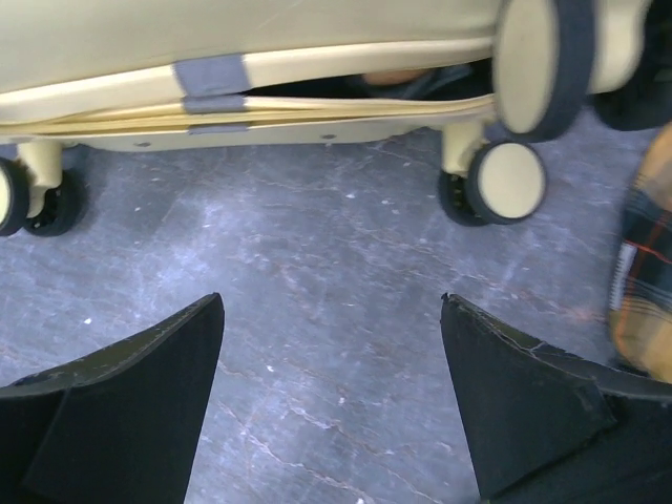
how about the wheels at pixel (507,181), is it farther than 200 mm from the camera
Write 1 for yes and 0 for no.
1

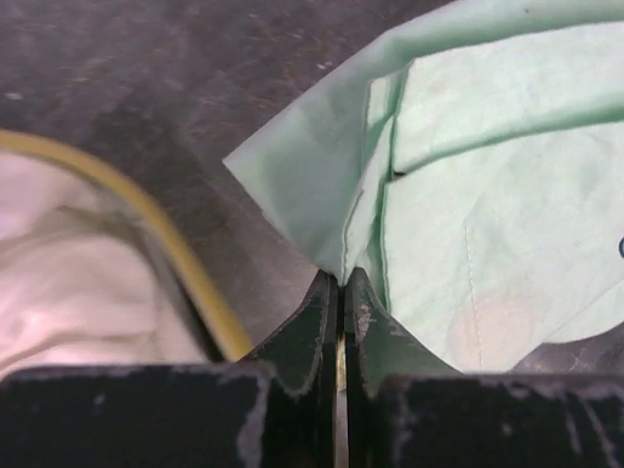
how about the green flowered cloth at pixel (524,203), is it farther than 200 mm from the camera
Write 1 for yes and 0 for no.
0

